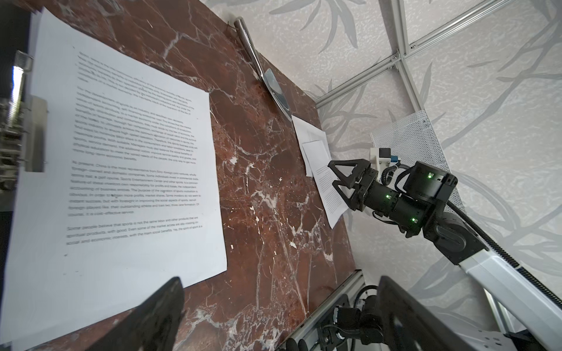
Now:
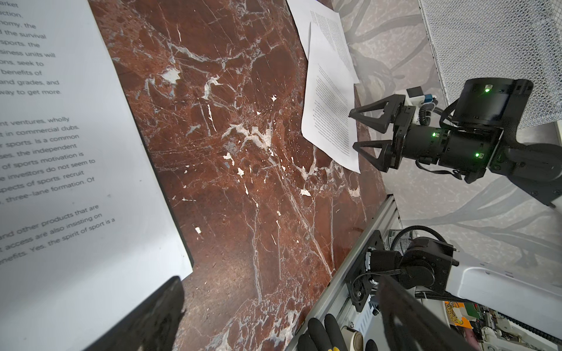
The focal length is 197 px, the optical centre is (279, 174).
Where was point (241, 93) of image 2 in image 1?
[263, 174]
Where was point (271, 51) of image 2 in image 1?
[282, 152]
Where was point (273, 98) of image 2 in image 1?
[280, 179]
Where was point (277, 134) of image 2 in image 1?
[280, 201]
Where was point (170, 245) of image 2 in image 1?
[220, 249]
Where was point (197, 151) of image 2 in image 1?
[238, 201]
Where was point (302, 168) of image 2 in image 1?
[292, 227]
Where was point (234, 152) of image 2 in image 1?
[256, 206]
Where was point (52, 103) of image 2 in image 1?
[192, 167]
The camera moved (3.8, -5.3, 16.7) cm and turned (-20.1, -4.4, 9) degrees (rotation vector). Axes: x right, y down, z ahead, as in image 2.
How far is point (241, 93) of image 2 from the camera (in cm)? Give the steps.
In image 1: (263, 174)
Lens distortion: small
With the camera's turn undone = (263, 174) rotated by (20.1, 4.4, -9) degrees = (272, 104)
Disparity in x = 272 - 241 = 31 px
Pixels from centre = 272 - 279 = -7 px
Depth = (focal length * move right - pixels from centre * move ahead) / disparity = (197 * 3.8 - (-7) * 16.7) / 31 = (748.6 - (-116.9)) / 31 = 865.5 / 31 = 27.9 cm
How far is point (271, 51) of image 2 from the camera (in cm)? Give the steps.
In image 1: (282, 152)
Lens distortion: small, but non-square pixels can throw off triangulation
Estimated depth ~ 34.5 cm
